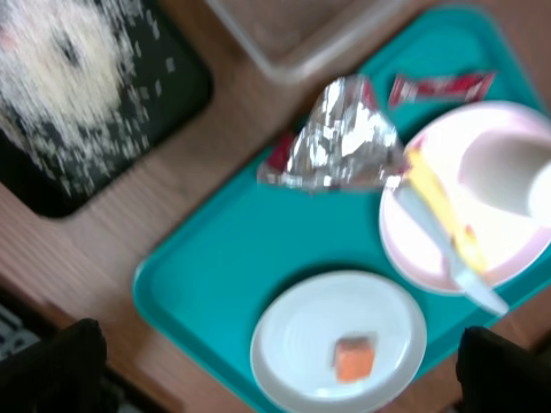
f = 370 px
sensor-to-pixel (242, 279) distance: 37.7 centimeters
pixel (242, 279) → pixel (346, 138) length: 17.2 centimeters
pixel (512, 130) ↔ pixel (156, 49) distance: 31.4 centimeters
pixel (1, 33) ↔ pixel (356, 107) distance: 28.9 centimeters
